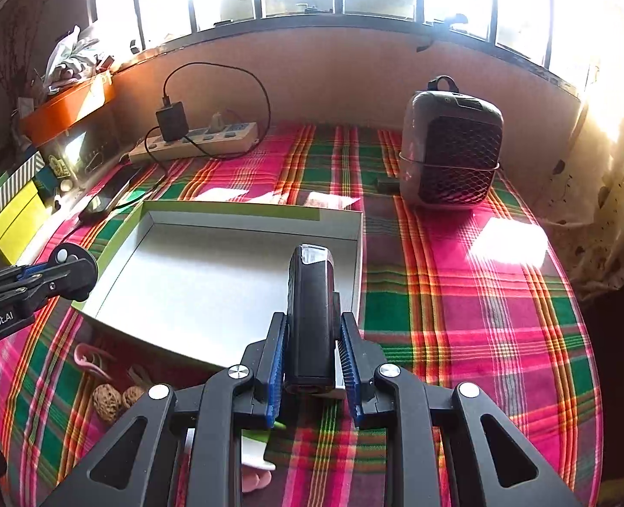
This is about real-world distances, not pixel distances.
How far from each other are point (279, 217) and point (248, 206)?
0.031 meters

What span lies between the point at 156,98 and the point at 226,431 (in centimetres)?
62.9

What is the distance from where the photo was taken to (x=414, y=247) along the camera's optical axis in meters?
0.243

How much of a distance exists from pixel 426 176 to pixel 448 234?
66 mm

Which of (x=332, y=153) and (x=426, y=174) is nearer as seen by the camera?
(x=426, y=174)

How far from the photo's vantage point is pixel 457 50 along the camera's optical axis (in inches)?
11.74

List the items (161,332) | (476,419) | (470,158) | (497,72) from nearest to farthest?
1. (476,419)
2. (161,332)
3. (470,158)
4. (497,72)

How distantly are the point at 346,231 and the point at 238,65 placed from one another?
401 millimetres

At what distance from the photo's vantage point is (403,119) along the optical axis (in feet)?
1.399

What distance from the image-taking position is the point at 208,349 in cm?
17.9

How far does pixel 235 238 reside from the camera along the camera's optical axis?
0.830 ft

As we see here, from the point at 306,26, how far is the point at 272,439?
535 millimetres

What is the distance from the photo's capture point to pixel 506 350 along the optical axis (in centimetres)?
16.3

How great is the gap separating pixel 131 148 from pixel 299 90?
1.388 feet

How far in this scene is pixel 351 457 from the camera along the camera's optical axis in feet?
0.417

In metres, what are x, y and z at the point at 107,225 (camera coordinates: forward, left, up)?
(0.287, 0.285, 0.039)

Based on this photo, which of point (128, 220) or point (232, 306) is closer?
point (232, 306)

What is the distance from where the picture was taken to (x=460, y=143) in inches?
8.29

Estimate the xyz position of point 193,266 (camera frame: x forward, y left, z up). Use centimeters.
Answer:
(23.2, 11.2, -1.2)

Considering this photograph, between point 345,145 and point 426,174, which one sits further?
point 345,145

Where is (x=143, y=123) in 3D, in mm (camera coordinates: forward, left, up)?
(475, 397, 306)

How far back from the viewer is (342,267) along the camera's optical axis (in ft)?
0.738

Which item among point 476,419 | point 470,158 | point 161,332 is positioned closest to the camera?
point 476,419
